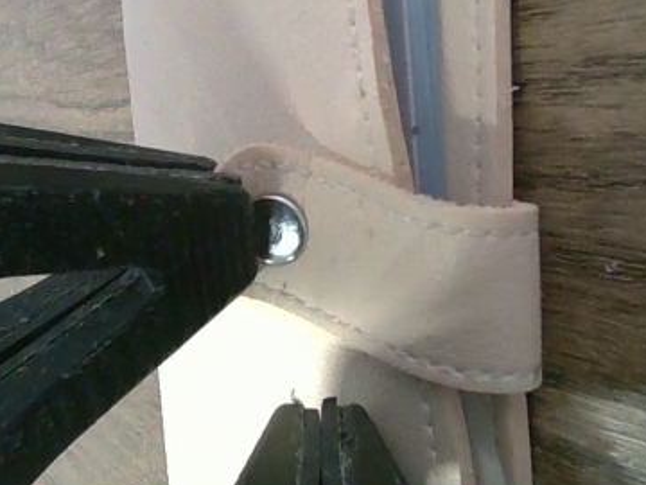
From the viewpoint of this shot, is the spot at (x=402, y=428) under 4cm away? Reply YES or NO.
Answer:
NO.
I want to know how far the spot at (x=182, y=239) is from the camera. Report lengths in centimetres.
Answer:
Around 8.4cm.
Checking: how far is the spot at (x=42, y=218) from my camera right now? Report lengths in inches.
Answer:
Around 2.8in.
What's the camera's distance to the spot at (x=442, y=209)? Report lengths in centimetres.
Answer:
Around 7.9cm.
